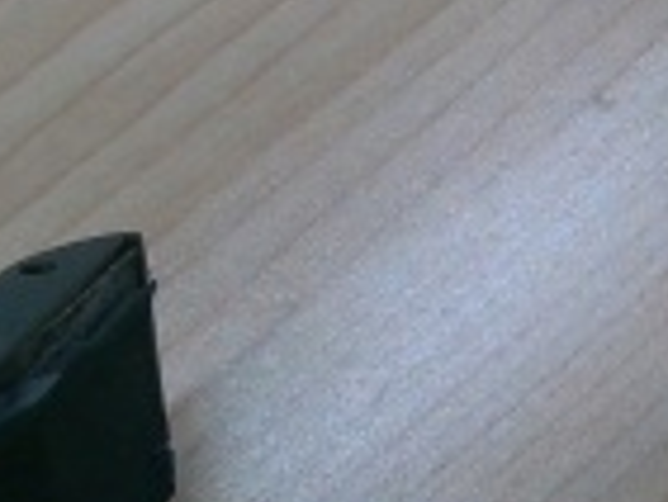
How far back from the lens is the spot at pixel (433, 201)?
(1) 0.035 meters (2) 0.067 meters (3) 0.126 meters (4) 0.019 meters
(3)
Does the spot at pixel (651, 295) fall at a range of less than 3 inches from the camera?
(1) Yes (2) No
(2)
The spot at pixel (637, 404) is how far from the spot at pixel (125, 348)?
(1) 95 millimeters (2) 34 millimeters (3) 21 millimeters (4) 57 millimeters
(4)
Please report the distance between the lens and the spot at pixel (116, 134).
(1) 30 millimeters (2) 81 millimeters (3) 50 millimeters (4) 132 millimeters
(4)
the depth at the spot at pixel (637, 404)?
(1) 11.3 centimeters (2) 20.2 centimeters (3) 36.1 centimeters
(1)
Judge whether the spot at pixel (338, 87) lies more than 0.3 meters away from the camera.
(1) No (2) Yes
(1)
